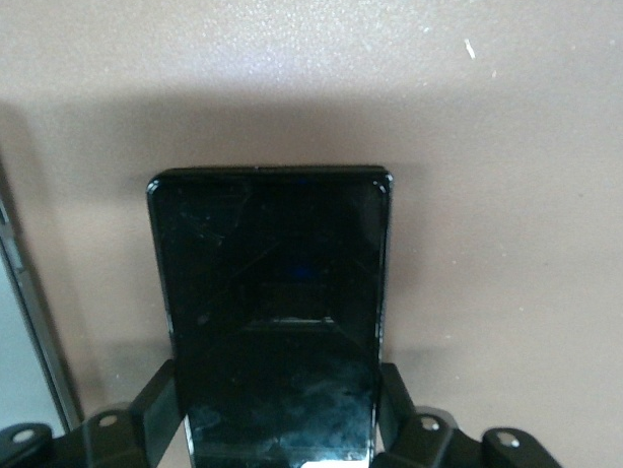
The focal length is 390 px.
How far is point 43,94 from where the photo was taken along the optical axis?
11.2cm

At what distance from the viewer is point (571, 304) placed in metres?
0.142

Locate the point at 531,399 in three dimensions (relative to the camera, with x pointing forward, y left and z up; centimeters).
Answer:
(15.6, -8.8, -6.6)

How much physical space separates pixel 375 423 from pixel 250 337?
57 mm

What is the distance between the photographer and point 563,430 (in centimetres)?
16.3

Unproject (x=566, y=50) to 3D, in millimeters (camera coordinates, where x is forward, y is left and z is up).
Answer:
(112, -73, 53)

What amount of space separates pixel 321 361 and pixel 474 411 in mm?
73

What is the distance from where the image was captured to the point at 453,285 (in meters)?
0.137

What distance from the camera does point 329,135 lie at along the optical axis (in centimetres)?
11.9

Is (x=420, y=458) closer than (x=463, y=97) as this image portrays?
Yes

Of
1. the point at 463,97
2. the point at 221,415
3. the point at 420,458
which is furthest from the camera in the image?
the point at 221,415

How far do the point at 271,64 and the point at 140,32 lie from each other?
0.037 metres

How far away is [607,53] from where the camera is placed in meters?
0.113

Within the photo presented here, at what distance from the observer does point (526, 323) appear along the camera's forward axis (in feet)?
0.472

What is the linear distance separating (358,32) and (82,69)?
7.9 centimetres

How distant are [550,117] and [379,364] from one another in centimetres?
9.5

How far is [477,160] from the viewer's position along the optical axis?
123mm

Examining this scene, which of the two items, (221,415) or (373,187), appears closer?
(373,187)

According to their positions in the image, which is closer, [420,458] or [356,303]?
[420,458]

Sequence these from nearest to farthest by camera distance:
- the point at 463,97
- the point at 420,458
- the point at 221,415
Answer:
1. the point at 420,458
2. the point at 463,97
3. the point at 221,415

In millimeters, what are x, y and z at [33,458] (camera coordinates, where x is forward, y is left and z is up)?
(96, 69, -55)

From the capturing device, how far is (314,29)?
4.27 inches

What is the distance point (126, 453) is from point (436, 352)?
10.7 cm
